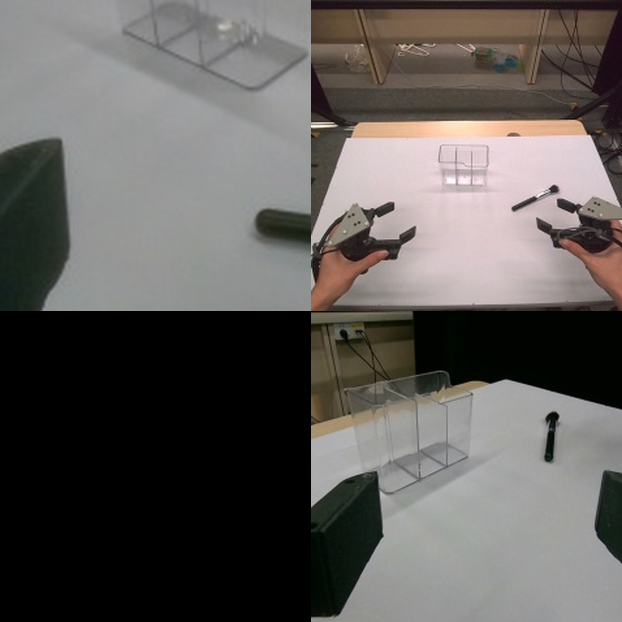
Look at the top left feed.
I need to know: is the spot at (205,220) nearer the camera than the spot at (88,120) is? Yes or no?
Yes.

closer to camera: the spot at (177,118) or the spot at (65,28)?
spot at (177,118)

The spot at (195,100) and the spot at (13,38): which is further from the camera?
spot at (13,38)

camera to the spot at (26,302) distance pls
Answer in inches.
3.3

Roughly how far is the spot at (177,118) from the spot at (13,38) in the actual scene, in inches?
6.4

